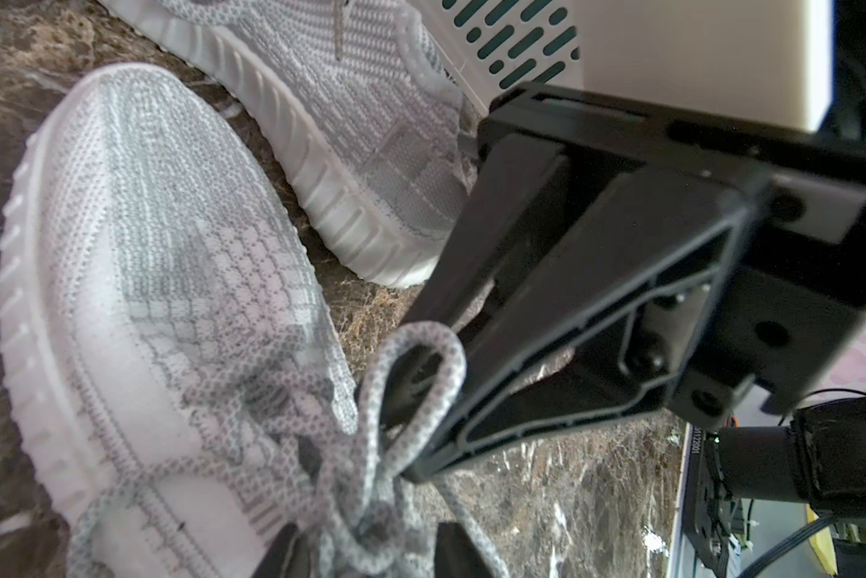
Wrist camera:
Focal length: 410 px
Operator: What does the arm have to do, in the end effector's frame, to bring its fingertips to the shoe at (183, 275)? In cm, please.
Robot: left by 6 / up by 4 / forward by 5
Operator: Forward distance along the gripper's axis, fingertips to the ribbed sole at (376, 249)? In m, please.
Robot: 0.10
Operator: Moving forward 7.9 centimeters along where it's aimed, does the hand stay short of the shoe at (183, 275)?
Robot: No
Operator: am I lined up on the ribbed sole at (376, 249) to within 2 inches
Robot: Yes
